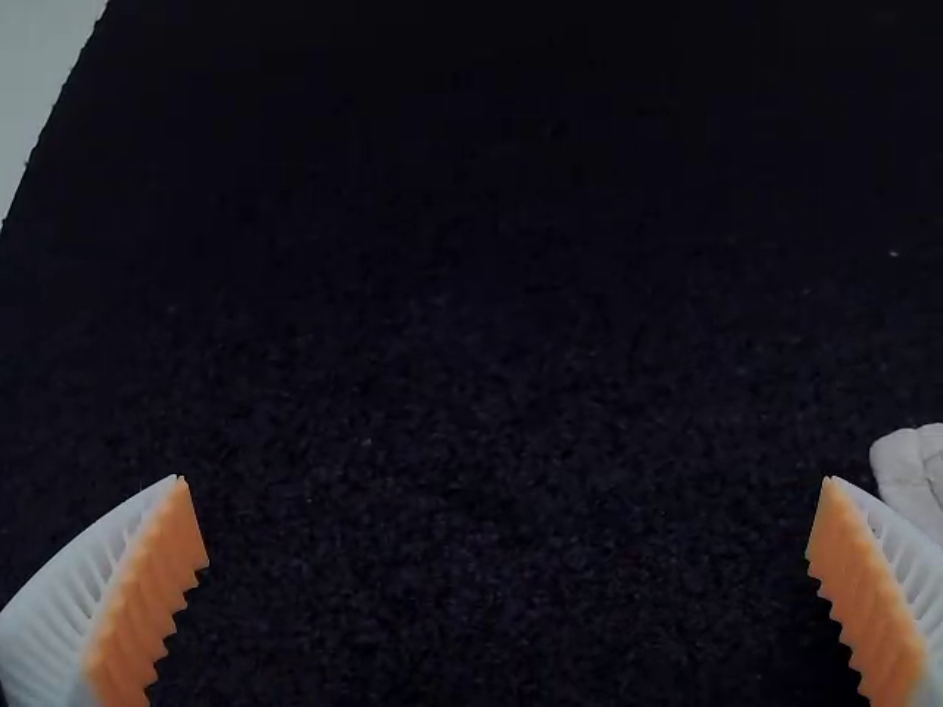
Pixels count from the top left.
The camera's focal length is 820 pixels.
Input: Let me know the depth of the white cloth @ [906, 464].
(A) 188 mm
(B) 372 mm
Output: (A)
